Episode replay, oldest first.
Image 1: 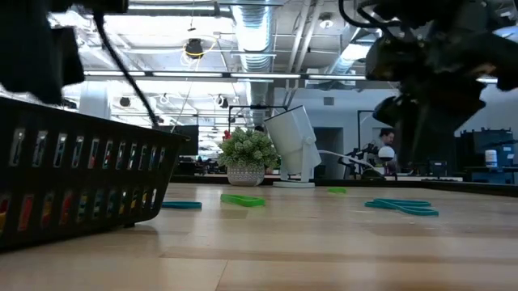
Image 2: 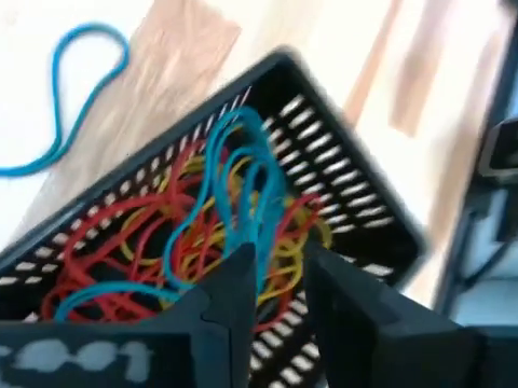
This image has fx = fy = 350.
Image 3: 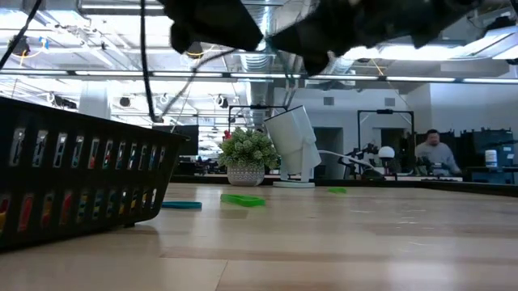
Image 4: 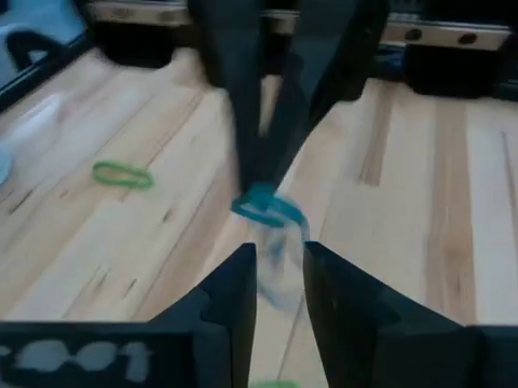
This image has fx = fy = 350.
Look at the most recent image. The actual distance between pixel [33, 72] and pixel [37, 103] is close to 6.1 centimetres.
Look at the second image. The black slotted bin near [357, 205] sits 16.8 centimetres from the camera.
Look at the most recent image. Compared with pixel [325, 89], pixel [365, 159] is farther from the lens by 27.0 centimetres.
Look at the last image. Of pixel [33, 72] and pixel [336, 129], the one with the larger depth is pixel [33, 72].
